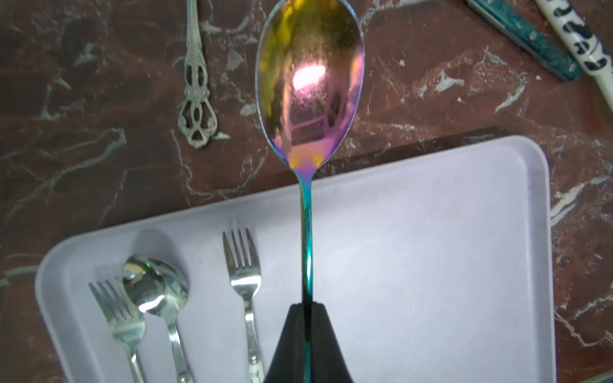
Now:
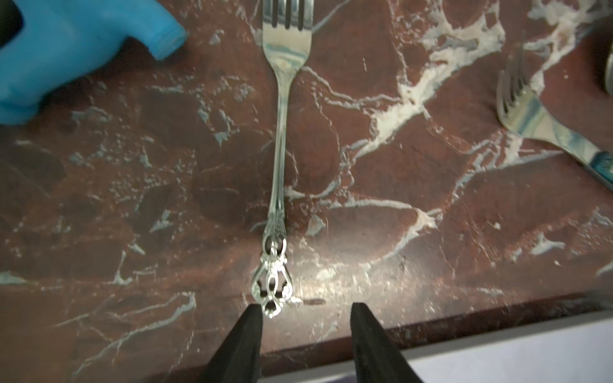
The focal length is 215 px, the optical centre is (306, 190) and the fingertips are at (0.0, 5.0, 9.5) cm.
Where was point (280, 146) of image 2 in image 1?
out of view
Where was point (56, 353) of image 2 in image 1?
out of view
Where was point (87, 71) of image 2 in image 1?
out of view
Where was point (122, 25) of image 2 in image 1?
out of view
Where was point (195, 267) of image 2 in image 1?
[122, 103]
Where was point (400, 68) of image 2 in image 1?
out of view
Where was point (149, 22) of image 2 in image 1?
out of view
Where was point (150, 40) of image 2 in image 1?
out of view
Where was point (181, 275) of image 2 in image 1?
[109, 111]
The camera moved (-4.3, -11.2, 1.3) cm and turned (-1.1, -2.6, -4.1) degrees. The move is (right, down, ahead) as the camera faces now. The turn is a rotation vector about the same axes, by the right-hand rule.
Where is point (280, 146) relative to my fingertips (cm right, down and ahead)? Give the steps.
Same point in image 1: out of view, so can't triangulate
Depth by eye ≈ 12.5 cm
Right of the camera ≈ -1.5 cm
Down from the camera ≈ -2.4 cm
Offset = (right, down, depth) - fingertips = (-1.5, -2.4, 12.5) - (0.0, 5.0, 9.5) = (-1.5, -7.4, 3.0) cm
Is that point where the fingertips would close? no
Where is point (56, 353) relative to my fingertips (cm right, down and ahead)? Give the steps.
Same point in image 1: out of view, so can't triangulate
Depth by eye ≈ 13.6 cm
Right of the camera ≈ -15.9 cm
Down from the camera ≈ 9.7 cm
Offset = (right, down, depth) - fingertips = (-15.9, 9.7, 13.6) - (0.0, 5.0, 9.5) = (-15.9, 4.7, 4.1) cm
Is that point where the fingertips would close? no
